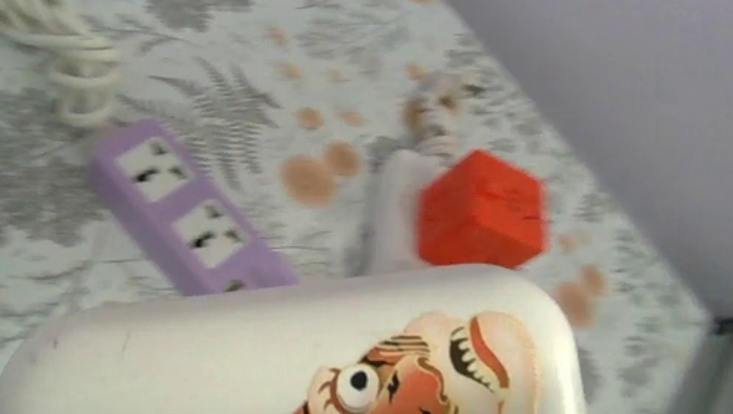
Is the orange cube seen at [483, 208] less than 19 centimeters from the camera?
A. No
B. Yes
A
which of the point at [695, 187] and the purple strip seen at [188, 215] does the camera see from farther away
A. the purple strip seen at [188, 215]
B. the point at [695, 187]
B
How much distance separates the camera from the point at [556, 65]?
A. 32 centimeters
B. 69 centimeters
B
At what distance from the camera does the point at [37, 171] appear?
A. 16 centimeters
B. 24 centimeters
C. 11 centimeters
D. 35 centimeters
D
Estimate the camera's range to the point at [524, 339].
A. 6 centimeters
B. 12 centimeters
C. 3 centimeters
A
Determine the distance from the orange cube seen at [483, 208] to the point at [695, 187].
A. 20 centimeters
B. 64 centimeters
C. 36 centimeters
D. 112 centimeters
C
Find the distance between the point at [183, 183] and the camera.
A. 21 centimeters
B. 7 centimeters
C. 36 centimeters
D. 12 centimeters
C
